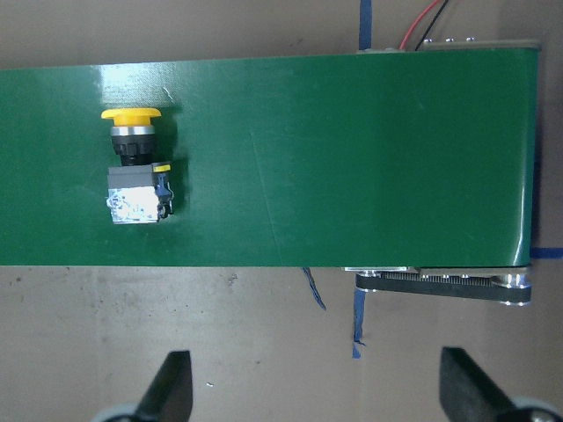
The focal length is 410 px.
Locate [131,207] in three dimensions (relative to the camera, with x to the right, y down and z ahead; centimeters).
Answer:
(-10.5, -0.3, 28.4)

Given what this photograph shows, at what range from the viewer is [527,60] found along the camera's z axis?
0.28 m

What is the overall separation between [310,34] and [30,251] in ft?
0.95

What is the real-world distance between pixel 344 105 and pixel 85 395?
1.228ft

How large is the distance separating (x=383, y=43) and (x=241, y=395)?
34.8 centimetres

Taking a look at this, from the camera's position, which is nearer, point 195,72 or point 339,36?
point 195,72

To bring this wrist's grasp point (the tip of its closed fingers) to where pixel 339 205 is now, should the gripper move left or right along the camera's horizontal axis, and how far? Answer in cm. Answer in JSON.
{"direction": "right", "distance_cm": 2.9}

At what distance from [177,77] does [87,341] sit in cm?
27.4

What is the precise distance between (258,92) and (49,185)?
0.17 meters

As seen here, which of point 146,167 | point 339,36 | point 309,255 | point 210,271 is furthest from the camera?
point 210,271

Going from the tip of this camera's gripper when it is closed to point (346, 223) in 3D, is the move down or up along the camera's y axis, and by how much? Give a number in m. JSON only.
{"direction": "up", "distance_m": 0.048}

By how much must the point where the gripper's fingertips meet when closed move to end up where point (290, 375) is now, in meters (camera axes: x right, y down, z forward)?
(-0.005, 0.100, 0.230)

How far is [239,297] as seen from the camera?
0.39 meters

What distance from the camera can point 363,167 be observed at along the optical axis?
29.4 cm

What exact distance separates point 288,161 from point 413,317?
193 mm

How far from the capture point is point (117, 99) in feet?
0.99

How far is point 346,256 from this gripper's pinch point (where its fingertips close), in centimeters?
14.7

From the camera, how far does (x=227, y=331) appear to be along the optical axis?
0.39 m

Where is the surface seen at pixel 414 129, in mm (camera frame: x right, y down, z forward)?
(92, -57, 288)

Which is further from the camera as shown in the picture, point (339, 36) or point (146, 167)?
point (339, 36)

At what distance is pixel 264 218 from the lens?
0.30 meters

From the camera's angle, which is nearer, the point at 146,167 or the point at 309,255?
the point at 146,167

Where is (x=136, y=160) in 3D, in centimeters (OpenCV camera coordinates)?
(-10.3, -3.6, 28.7)

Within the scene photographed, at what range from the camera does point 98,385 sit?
40.6 cm

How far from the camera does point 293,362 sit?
0.39 m

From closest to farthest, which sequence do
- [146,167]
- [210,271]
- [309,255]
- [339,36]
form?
[146,167], [309,255], [339,36], [210,271]

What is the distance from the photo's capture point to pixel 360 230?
299mm
